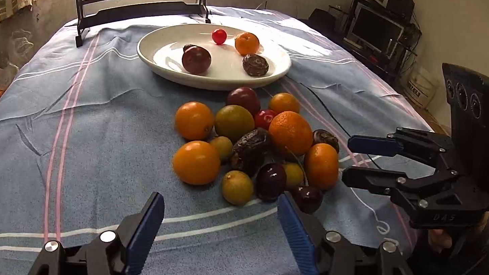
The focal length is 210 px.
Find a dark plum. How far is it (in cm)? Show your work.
Location: (196, 59)
Endpoints: (181, 58), (211, 62)
Size in pixels = sqrt((211 - 181)^2 + (62 - 58)^2) = 30 px
True size: about 4.2 cm
Depth = focal length * true size / size in pixels = 210 * 4.2 / 30 = 29.4 cm
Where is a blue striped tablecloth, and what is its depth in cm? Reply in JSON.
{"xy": [71, 142], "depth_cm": 18.3}
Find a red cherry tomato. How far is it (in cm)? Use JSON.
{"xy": [218, 36], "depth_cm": 37.7}
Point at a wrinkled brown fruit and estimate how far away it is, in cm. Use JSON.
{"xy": [255, 65], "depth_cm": 29.6}
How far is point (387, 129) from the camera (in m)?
0.28
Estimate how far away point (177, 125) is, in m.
0.20
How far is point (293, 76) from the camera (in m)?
0.34
